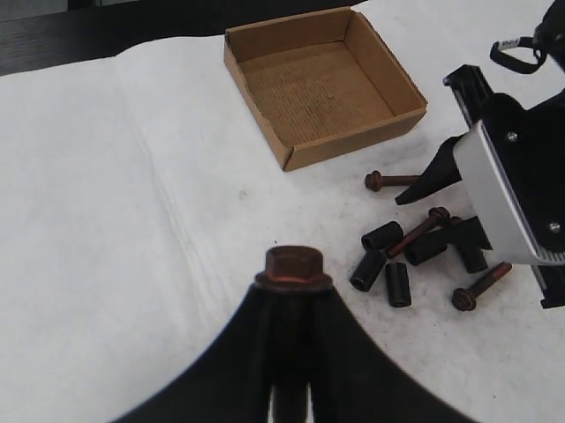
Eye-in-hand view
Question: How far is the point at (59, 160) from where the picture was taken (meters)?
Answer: It's about 0.373 m away.

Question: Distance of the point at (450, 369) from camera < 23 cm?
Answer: nope

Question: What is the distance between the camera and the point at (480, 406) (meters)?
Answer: It's about 0.334 m away.

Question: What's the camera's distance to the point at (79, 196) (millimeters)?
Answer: Around 360 mm.

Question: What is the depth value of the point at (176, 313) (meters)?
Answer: Around 0.328 m.

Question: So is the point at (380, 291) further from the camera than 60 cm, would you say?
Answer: nope

